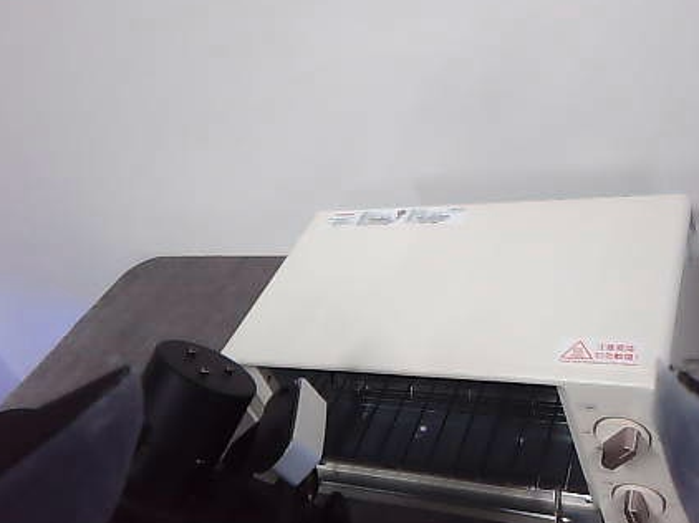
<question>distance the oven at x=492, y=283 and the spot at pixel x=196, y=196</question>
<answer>Around 63.2 centimeters</answer>
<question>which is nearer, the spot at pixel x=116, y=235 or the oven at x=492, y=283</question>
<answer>The oven at x=492, y=283</answer>
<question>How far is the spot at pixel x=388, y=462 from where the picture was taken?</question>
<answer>Around 68.0 centimeters</answer>
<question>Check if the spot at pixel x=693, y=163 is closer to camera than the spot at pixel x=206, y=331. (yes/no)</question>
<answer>Yes</answer>
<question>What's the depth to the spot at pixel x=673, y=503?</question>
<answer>Around 52.4 centimeters</answer>
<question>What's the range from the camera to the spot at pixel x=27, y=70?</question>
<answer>Around 107.6 centimeters</answer>
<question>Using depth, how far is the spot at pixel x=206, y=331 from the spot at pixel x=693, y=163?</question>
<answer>Around 64.5 centimeters</answer>
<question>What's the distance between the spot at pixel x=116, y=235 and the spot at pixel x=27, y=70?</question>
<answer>Around 29.3 centimeters</answer>
